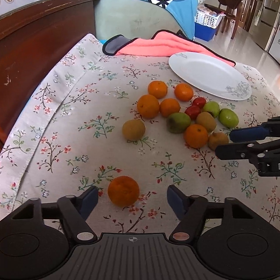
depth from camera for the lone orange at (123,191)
5.9 inches
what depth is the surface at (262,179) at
7.4 inches
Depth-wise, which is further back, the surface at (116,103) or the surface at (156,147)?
the surface at (116,103)
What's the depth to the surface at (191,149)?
8.3 inches
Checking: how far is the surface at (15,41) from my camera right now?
6.1 inches
